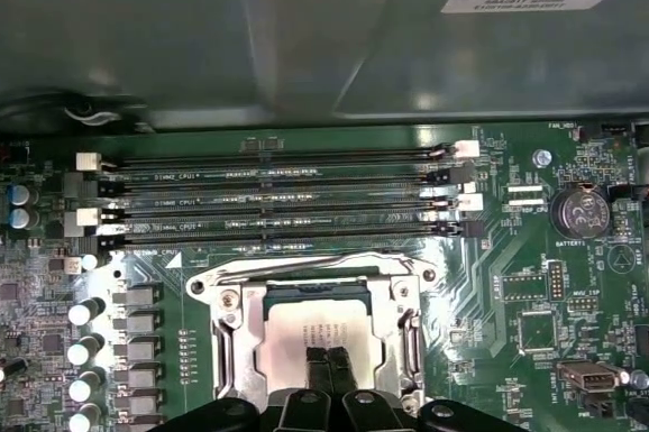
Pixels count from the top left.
Measured across, the coin battery comes to 2.3 centimeters.
The z-distance from the camera to the coin battery is 18.1 centimeters.
The thin metal lever lies at roughly 17.6 centimeters from the camera.
